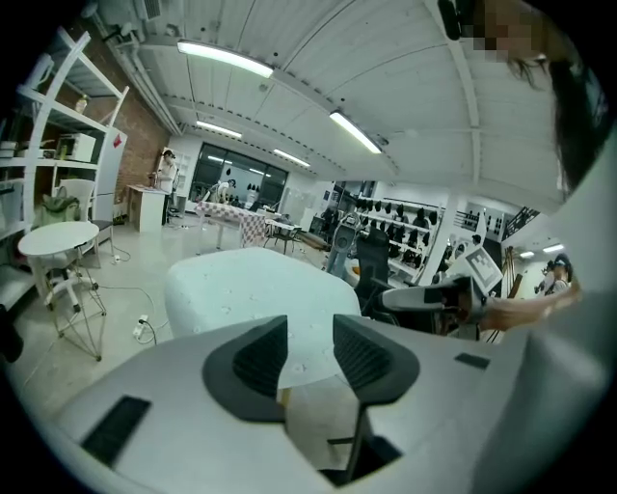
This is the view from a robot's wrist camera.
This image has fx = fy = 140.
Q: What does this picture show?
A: It shows a wide, fisheye view of a busy workshop-like room, seen past a gripper's dark jaws, with tables, shelves and several people.
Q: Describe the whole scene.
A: A fisheye camera looks past two black ridged gripper fingers at a pale, smooth surface in a large room. Shelving and a small round white table stand on the left, while a dark office chair and shelves holding many dark items are on the right. Several people are around the room, under a white ceiling with long strip lights.
Q: Which is more close to camera, point [396, 160] or point [225, 315]?
A: point [225, 315]
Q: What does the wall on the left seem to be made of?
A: Reddish-brown brick.
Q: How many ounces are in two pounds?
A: There are 32 ounces in two pounds.
Q: I'm trying to tell which is farther from the camera, point [416, 226] or the tablecloth at [251, 289].
A: point [416, 226]
